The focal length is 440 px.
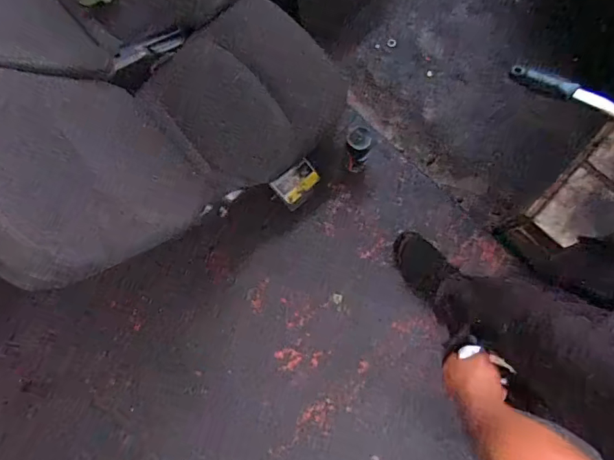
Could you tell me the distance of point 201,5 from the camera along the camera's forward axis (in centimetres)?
108.4

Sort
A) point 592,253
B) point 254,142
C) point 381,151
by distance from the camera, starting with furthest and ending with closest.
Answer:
point 381,151 > point 254,142 > point 592,253

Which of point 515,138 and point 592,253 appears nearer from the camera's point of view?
point 592,253

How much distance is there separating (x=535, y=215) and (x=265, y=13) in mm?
844

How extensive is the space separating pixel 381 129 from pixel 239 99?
0.45 meters

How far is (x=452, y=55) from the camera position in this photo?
1.41 m

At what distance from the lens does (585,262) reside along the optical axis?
26.04 inches

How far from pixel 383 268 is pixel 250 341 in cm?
40.3

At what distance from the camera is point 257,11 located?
112.9 cm

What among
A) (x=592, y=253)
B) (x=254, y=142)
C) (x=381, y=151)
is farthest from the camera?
(x=381, y=151)

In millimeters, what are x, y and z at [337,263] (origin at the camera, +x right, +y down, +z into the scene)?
(80, 88, 1234)

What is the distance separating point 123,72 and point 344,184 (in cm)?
63.4

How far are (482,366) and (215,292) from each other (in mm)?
724

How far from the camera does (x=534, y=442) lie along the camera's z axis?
0.46 meters

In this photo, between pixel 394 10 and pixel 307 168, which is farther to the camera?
pixel 394 10

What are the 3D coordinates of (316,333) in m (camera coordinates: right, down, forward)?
(0.023, 0.270, 1.219)

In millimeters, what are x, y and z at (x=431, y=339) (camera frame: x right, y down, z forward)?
(321, 282, 1206)

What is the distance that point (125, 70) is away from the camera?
102.2 cm

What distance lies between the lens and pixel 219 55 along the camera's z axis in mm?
1132

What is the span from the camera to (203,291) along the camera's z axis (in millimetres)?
1184

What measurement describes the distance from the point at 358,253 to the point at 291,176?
28.0cm

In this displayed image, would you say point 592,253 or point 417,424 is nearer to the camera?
point 592,253

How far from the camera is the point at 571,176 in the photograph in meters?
1.02
